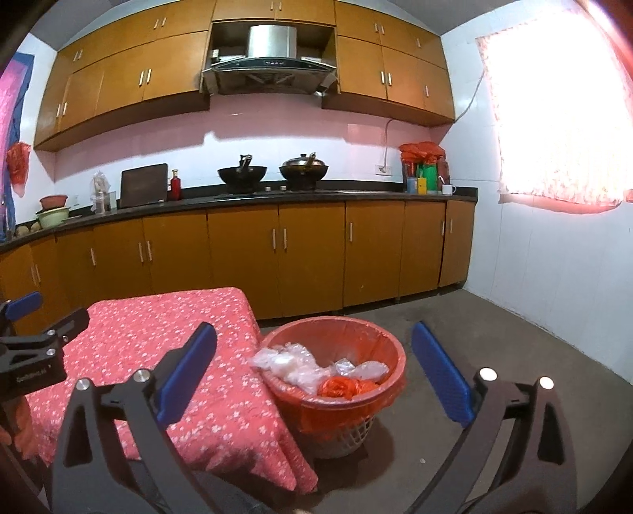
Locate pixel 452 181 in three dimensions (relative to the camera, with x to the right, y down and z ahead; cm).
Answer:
(121.3, -68.5, 182.5)

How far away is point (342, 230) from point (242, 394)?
1.153m

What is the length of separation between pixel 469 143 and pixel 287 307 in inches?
75.42

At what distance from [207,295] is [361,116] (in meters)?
1.858

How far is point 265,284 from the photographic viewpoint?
133.6cm

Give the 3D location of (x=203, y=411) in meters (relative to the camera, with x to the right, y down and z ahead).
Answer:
(-0.164, 0.225, 0.278)

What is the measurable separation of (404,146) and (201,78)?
5.583ft

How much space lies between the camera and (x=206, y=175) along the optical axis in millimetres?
1591

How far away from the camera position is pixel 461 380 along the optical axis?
0.070 meters

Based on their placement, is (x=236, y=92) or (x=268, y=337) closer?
(x=268, y=337)

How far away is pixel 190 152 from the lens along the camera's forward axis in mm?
1512

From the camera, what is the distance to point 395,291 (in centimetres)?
160.3

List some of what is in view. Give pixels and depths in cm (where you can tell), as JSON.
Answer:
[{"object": "red floral-cloth tabletop", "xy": [158, 356]}, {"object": "orange bag wad", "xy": [340, 388], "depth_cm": 33.6}, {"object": "orange plastic liner", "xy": [390, 352], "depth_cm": 46.1}]

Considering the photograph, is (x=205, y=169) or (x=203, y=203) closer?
(x=203, y=203)

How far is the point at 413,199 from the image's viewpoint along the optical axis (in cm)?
145.3

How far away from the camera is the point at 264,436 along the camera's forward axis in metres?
0.260

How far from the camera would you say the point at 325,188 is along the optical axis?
6.041 feet

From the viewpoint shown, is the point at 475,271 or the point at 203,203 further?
the point at 475,271
